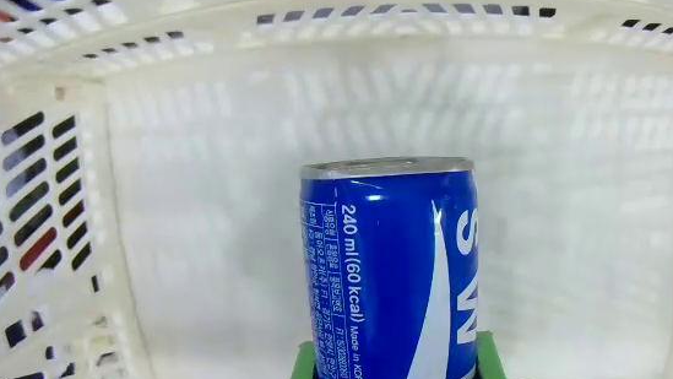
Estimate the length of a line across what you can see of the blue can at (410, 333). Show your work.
Actual size ≈ 4.5 cm
Edge pixels: (314, 339), (474, 330)
Size in the image = √((474 − 314)² + (339 − 330)²) = 160 px
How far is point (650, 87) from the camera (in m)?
0.21
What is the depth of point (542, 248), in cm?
23.6
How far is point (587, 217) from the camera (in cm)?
23.0
